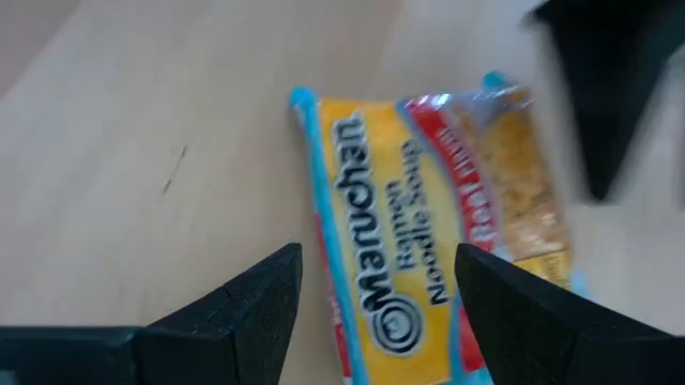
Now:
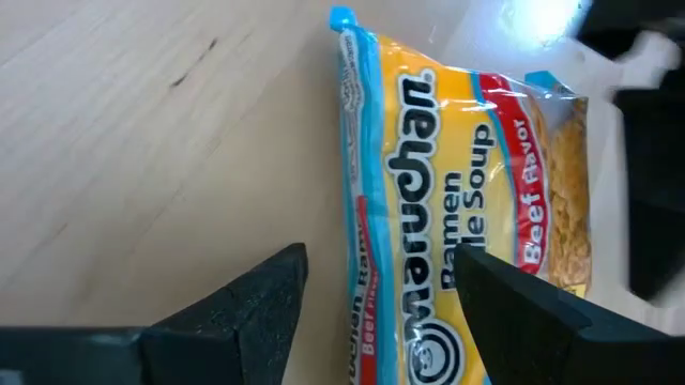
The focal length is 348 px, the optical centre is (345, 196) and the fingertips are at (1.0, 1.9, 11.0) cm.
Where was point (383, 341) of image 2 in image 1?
[345, 314]
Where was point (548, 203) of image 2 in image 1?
[490, 188]
